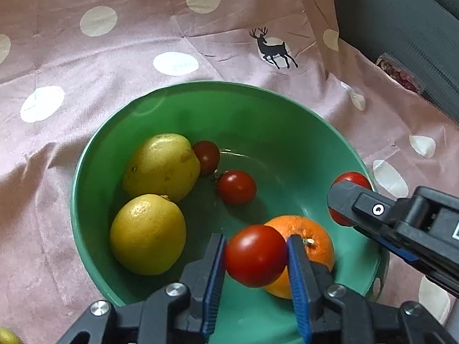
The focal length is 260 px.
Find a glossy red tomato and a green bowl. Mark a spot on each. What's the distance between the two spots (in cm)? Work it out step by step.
Glossy red tomato: pixel (257, 254), depth ≈ 10.1 cm
Green bowl: pixel (264, 133), depth ≈ 23.6 cm
Difference across the image ≈ 7.3 cm
Depth difference = 23.6 − 10.1 = 13.5 cm
Distance = √(difference across the image² + depth difference²) = √(7.3² + 13.5²) = 15.3 cm
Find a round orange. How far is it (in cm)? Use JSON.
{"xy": [317, 240], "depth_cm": 16.7}
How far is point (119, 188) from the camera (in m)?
0.171
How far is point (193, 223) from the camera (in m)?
0.198
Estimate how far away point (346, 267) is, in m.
0.164
